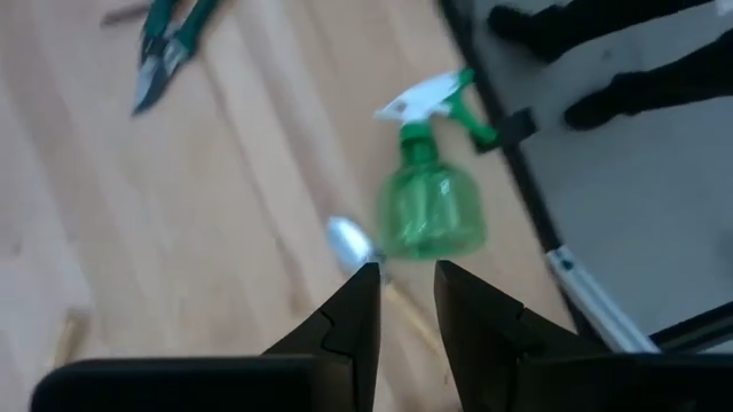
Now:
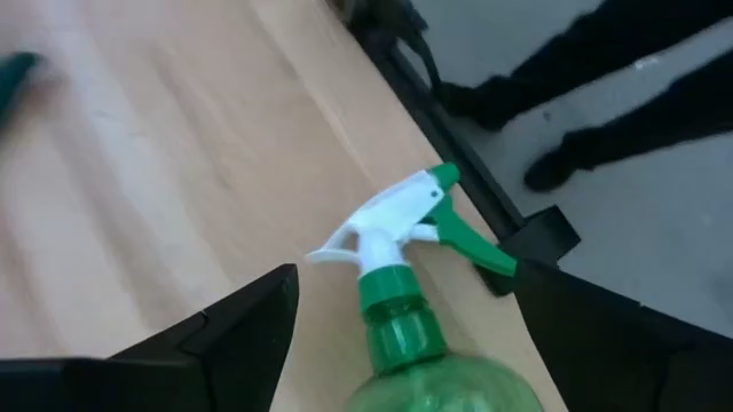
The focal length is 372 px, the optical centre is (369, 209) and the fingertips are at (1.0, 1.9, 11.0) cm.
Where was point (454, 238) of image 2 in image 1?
[459, 115]
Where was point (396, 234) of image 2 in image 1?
[426, 107]
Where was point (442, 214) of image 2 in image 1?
[455, 100]
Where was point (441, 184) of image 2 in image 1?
[460, 81]
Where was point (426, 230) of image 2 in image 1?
[443, 107]
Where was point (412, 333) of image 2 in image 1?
[423, 151]
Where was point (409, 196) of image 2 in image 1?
[437, 85]
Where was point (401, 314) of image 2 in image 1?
[419, 141]
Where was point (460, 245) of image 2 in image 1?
[463, 120]
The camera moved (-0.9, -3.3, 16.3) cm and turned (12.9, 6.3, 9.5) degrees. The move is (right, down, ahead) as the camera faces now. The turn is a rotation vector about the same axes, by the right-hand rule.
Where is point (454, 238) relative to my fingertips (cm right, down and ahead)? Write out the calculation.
Same point in image 1: (459, 115)
Lens distortion: small
Corrected for the turn = (459, 115) rotated by (-12.9, -6.3, -9.5) degrees = (405, 192)
Disparity in x = 405 - 454 = -49 px
Pixels from centre = 405 - 369 = 36 px
Depth = (focal length * move right - pixels from centre * move ahead) / disparity = (372 * (-0.9) - 36 * 16.3) / (-49) = (-334.8 - 586.8) / (-49) = -921.6 / (-49) = 18.8 cm
Right of the camera = (x - centre x) * depth / focal length = (454 - 369) * 18.8 / 372 = 4.3 cm
Down from the camera = (y - centre y) * depth / focal length = (238 - 209) * 18.8 / 372 = 1.5 cm
Offset = (right, down, depth) - fingertips = (4.3, 1.5, 18.8) - (1.0, 1.9, 11.0) = (3.3, -0.4, 7.8) cm
Would the fingertips close on that exact spot? no
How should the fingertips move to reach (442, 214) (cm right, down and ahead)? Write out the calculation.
Same point in image 1: (455, 100)
Lens distortion: small
Corrected for the turn = (455, 100) rotated by (-12.9, -6.3, -9.5) degrees = (399, 179)
Disparity in x = 399 - 442 = -43 px
Pixels from centre = 399 - 369 = 30 px
Depth = (focal length * move right - pixels from centre * move ahead) / disparity = (372 * (-0.9) - 30 * 16.3) / (-43) = (-334.8 - 489) / (-43) = -823.8 / (-43) = 19.2 cm
Right of the camera = (x - centre x) * depth / focal length = (442 - 369) * 19.2 / 372 = 3.8 cm
Down from the camera = (y - centre y) * depth / focal length = (214 - 209) * 19.2 / 372 = 0.3 cm
Offset = (right, down, depth) - fingertips = (3.8, 0.3, 19.2) - (1.0, 1.9, 11.0) = (2.8, -1.6, 8.2) cm
Would the fingertips close on that exact spot? no
